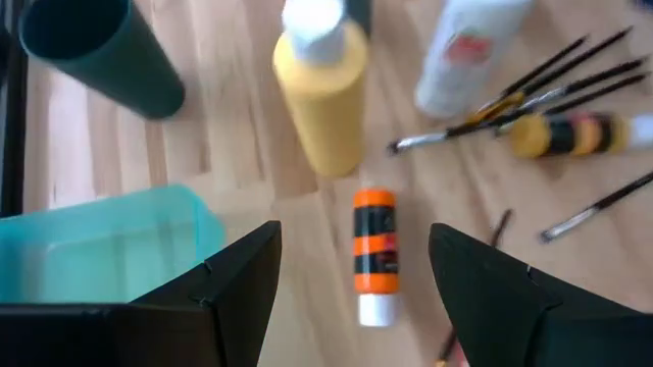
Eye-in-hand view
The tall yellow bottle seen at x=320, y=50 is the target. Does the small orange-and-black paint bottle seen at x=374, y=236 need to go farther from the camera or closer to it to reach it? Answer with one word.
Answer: closer
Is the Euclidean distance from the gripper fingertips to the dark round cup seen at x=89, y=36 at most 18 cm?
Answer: no
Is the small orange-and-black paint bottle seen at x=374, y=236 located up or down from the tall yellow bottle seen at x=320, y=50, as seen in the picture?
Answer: down
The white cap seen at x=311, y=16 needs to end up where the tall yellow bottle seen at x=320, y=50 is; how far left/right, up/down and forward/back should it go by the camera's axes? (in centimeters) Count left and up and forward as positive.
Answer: [-0.4, -1.1, +0.8]
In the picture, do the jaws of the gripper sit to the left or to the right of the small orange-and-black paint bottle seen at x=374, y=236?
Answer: left
